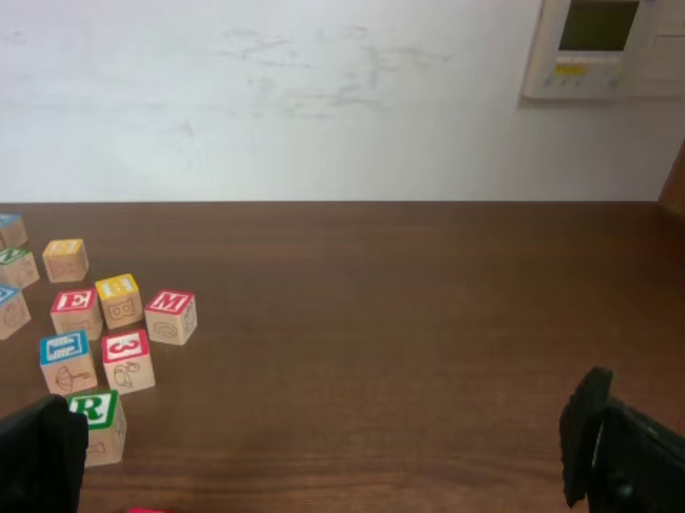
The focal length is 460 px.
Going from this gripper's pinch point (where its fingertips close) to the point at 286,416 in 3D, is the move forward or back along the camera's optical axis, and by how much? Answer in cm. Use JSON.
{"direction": "forward", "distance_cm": 21.3}

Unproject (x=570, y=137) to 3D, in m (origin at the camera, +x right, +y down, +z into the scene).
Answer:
(0.306, -0.162, 0.654)

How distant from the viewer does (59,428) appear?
0.263 feet

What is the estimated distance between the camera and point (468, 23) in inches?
22.01

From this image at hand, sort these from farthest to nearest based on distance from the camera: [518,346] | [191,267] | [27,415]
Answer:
[191,267]
[518,346]
[27,415]

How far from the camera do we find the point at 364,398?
33.0 centimetres

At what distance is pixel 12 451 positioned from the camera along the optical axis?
0.067 m

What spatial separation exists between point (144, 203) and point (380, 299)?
35.7cm

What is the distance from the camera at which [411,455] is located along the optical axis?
292mm

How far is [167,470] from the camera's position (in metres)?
0.264

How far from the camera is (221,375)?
0.337 meters

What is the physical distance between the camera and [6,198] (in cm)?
56.7

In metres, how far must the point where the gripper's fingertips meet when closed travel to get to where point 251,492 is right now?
0.196

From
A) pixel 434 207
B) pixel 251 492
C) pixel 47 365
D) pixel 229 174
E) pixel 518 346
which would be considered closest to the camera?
pixel 251 492

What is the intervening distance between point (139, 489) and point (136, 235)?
33.1 centimetres

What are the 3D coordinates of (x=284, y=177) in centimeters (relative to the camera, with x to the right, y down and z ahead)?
(-7.8, -10.6, 61.6)

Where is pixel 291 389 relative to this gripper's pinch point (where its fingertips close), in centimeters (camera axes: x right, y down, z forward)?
(-2.8, 6.1, 23.6)

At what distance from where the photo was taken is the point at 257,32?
523 mm

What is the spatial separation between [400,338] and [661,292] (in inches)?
11.39

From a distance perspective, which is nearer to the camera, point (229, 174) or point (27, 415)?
point (27, 415)

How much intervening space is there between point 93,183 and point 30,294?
0.221m

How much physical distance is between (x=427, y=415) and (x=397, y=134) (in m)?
0.396

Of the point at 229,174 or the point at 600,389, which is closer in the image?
the point at 600,389

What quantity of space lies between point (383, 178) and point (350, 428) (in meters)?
0.404

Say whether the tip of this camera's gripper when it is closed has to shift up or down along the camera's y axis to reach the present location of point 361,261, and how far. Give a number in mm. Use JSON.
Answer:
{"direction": "up", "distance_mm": 29}

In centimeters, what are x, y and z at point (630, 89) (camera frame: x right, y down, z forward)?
(36.9, -21.7, 62.9)

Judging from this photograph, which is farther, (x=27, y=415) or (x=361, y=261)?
(x=361, y=261)
